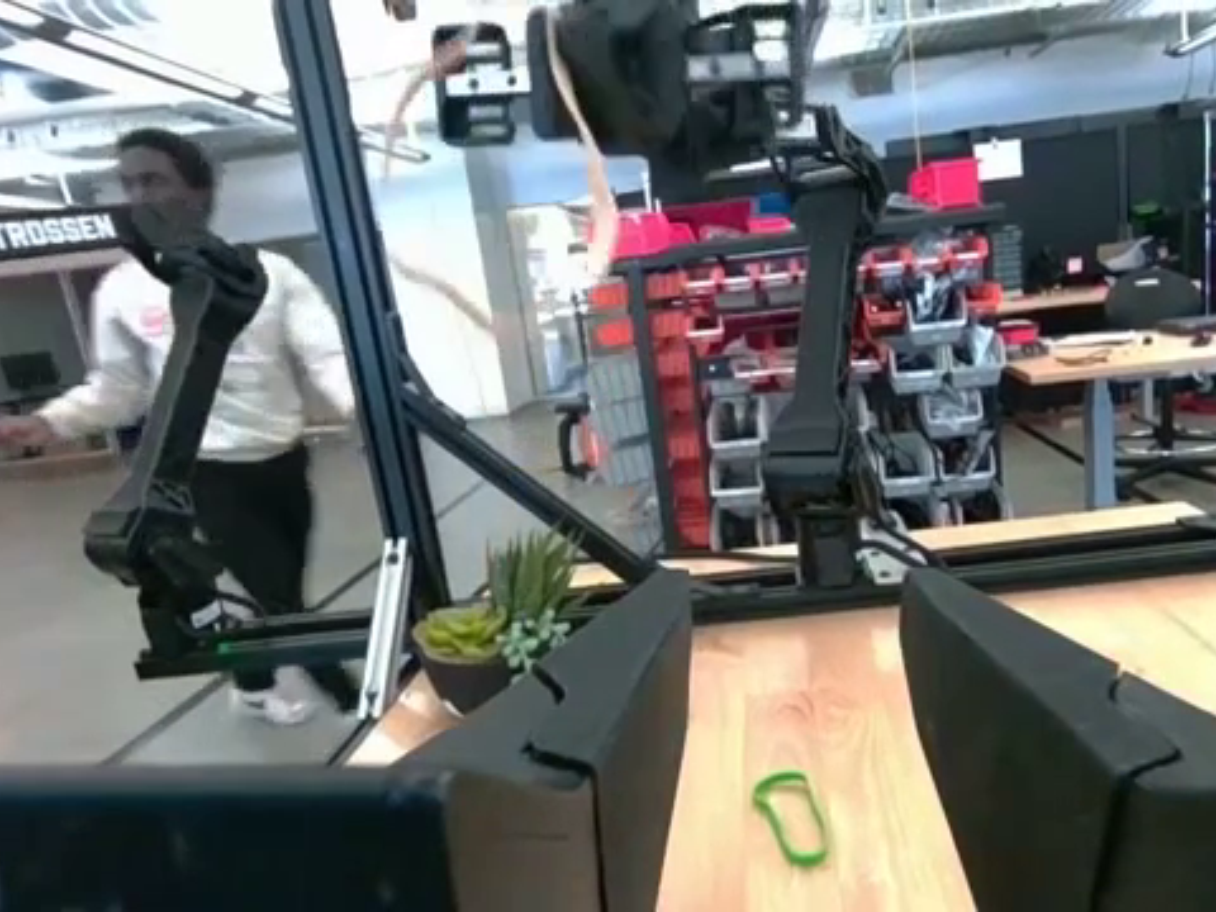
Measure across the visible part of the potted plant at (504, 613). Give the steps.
Actual span ≈ 12.7 cm
Opposite edges: (428, 673), (576, 558)
Span in pixels = √((576 − 428)² + (673 − 558)²) = 187 px
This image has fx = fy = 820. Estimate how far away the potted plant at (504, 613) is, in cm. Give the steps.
Distance from the camera = focal length × actual span ÷ span in pixels = 820 × 12.7 ÷ 187 = 55.7 cm
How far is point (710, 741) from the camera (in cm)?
52.4
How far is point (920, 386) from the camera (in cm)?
212.6
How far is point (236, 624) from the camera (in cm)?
76.6
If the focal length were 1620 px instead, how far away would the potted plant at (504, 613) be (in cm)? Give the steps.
Distance from the camera = focal length × actual span ÷ span in pixels = 1620 × 12.7 ÷ 187 = 110.0 cm
